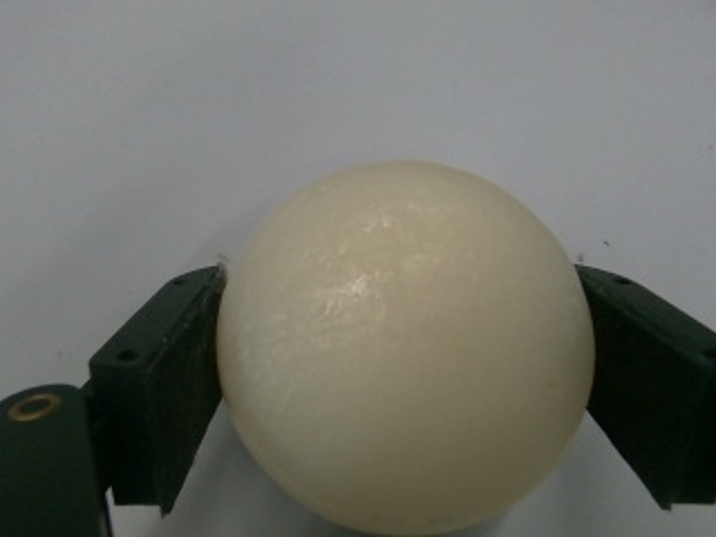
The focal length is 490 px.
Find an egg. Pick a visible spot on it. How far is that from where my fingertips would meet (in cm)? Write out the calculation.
Where the fingertips would meet: pixel (388, 296), depth: about 11.2 cm
Egg: pixel (406, 341), depth: about 7.0 cm
Forward = object depth - fingertip depth = 7.0 - 11.2 = -4.2 cm
Right of the fingertips: about -0.2 cm
Down from the fingertips: about 0.4 cm
Distance = sqrt(forward^2 + right^2 + down^2) = sqrt((-4.2)^2 + (-0.2)^2 + 0.4^2) = 4.2 cm
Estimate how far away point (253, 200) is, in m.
0.124
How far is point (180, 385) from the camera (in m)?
0.073
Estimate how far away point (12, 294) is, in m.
0.116
